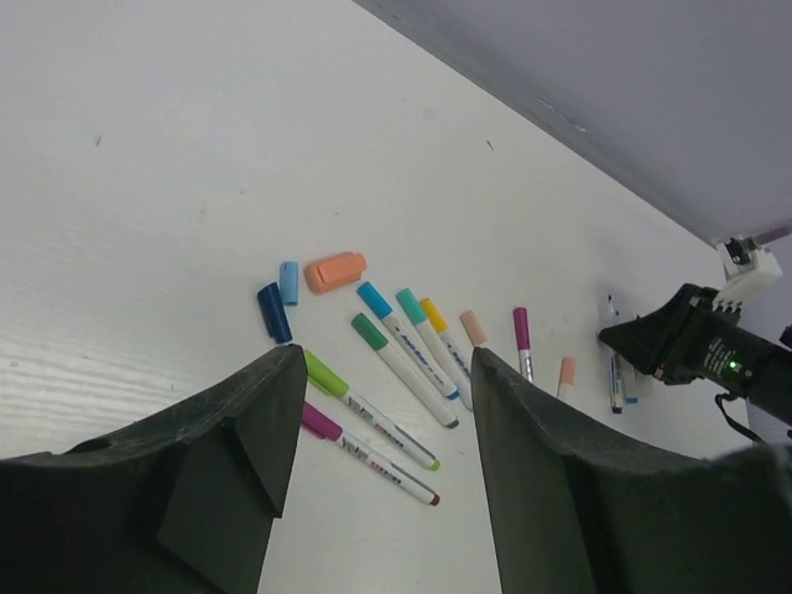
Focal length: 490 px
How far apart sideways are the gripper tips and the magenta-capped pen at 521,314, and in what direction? Right by 4.7 inches.
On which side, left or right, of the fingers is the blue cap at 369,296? Left.
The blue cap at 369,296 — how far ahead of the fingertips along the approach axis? About 6.3 inches.
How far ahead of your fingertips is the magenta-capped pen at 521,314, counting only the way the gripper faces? About 8.2 inches.
